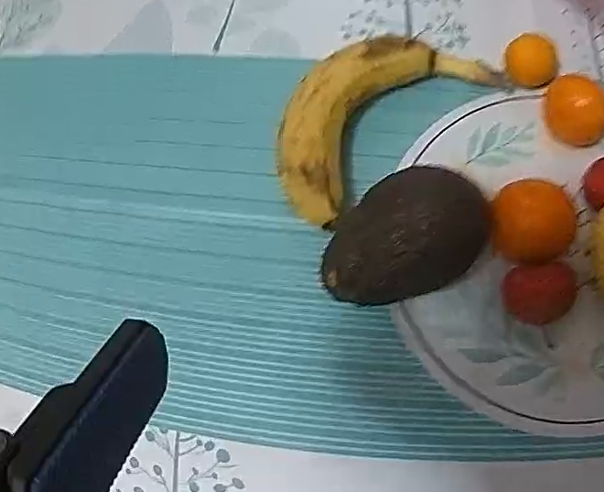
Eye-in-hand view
- the surface at (375, 230) z-depth: 24.3 centimeters.
- the surface at (555, 108) depth: 27.9 centimeters.
